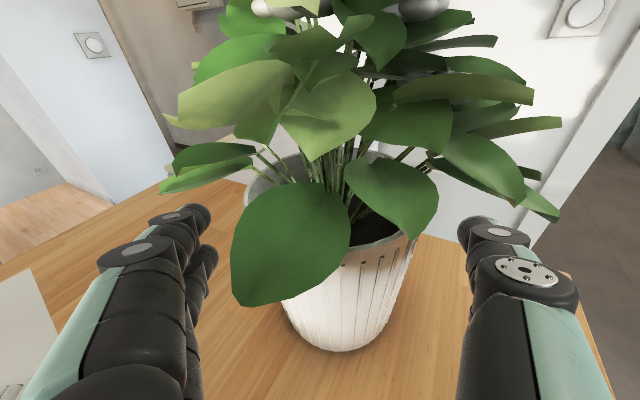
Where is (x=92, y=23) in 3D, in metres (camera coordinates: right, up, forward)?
(-0.922, 0.715, 0.926)

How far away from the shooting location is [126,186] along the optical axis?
116.1cm

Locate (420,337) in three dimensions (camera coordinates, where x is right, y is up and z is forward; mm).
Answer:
(90, -123, 205)

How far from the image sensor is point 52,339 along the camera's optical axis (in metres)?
0.23

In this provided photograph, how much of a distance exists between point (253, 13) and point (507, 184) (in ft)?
0.46

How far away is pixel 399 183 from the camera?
0.08 m

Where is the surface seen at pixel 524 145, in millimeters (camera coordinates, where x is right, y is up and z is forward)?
(579, 154, 647)

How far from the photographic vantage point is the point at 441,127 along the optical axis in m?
0.07

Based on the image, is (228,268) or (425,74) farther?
(228,268)

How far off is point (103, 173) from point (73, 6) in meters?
0.65

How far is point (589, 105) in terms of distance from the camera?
1.790ft

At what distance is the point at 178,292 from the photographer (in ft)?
0.23

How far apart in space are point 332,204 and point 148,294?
62 millimetres

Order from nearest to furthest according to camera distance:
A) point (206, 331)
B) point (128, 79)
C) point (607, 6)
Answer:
point (206, 331), point (607, 6), point (128, 79)

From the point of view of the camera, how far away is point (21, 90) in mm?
864

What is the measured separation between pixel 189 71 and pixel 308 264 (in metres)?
2.75

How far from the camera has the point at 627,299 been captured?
1.09 meters

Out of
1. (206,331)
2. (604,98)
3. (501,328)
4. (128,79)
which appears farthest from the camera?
(128,79)

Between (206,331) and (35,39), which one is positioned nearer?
(206,331)

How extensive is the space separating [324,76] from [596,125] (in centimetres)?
83.1

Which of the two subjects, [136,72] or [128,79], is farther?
[136,72]

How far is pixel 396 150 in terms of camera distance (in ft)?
2.73

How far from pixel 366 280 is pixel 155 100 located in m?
3.46
